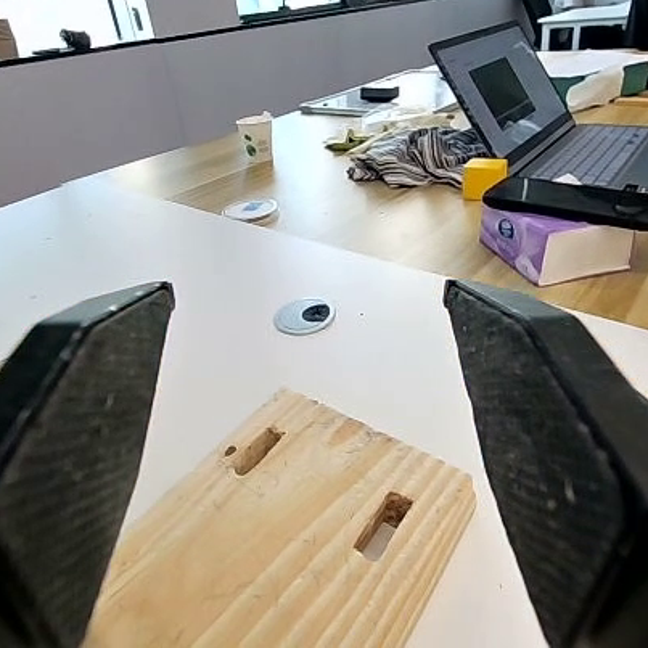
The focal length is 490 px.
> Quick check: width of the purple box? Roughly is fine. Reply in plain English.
A gripper closing on the purple box needs an opening of about 62 mm.
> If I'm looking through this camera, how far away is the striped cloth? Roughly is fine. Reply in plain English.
The estimated depth of the striped cloth from the camera is 769 mm.
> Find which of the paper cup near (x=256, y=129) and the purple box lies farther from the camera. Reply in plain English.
Depth comparison of the paper cup near (x=256, y=129) and the purple box: the farther is the paper cup.
